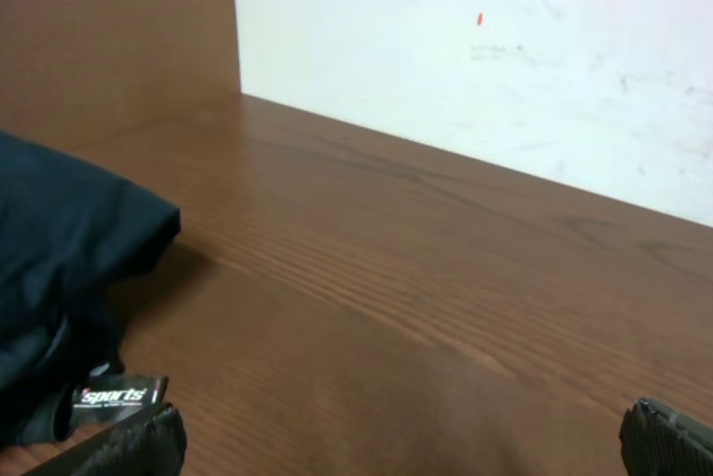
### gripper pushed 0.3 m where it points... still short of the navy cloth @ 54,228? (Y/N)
N

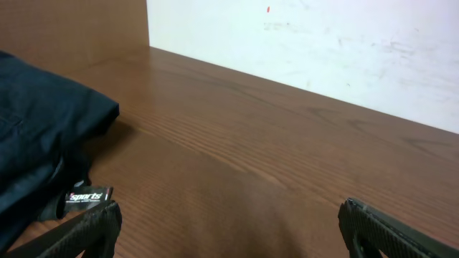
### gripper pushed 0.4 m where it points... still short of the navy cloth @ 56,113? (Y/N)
N

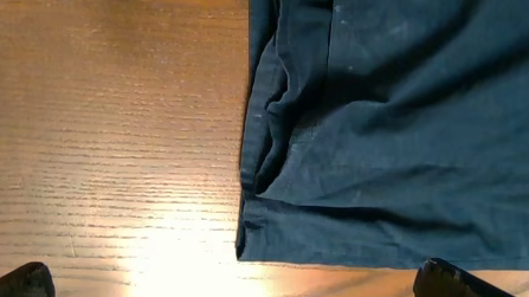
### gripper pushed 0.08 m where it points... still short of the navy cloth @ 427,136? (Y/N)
Y

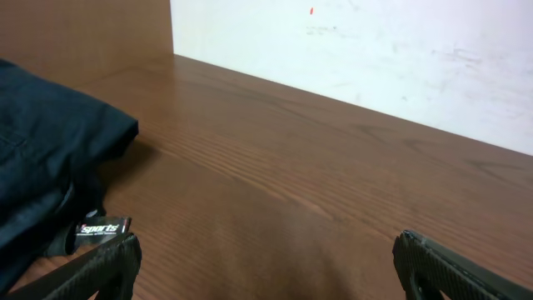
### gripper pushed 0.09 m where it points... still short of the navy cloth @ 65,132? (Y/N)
Y

